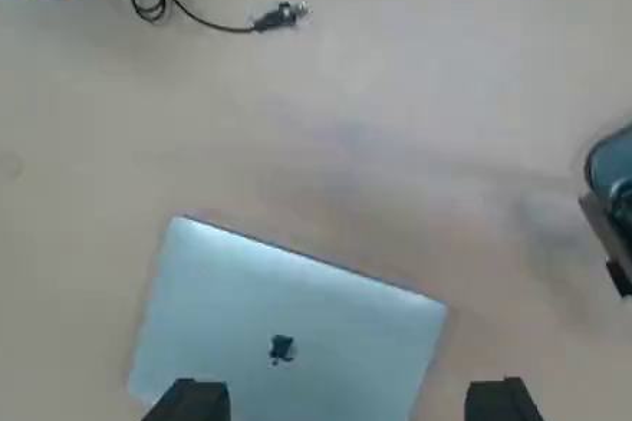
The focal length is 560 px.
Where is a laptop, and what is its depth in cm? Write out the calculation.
Pixel: (319, 348)
Opposite edges: (149, 304), (418, 391)
Size in the image = √((418 − 149)² + (391 − 304)²) = 283 px
Actual size ≈ 30.5 cm
Depth = focal length × actual size / size in the image = 560 × 30.5 / 283 = 60.4 cm
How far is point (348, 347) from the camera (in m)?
0.592
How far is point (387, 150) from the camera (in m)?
0.569
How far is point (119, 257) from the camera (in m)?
0.596
